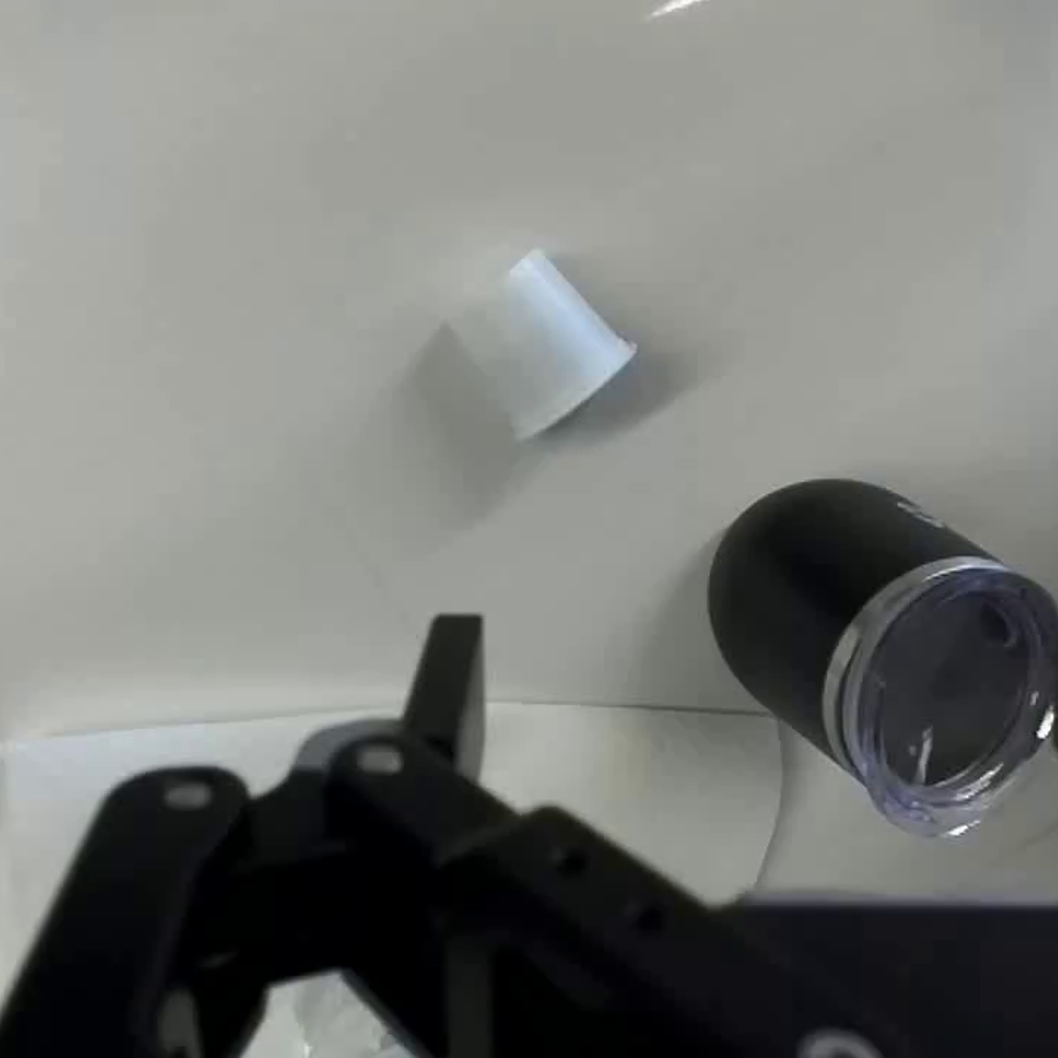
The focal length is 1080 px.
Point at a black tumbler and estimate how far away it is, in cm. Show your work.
Location: (823, 589)
Edge pixels: (748, 509), (1029, 759)
Apparent size = sqrt((1029 - 748)**2 + (759 - 509)**2) = 376 px
True size ~ 12.9 cm
Distance from the camera = focal length * true size / apparent size = 1080 * 12.9 / 376 = 37.1 cm
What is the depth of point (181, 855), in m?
0.10
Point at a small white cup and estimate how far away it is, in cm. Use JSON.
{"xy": [542, 347], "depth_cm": 33.4}
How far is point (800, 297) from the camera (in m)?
0.39
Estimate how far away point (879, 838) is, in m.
0.49
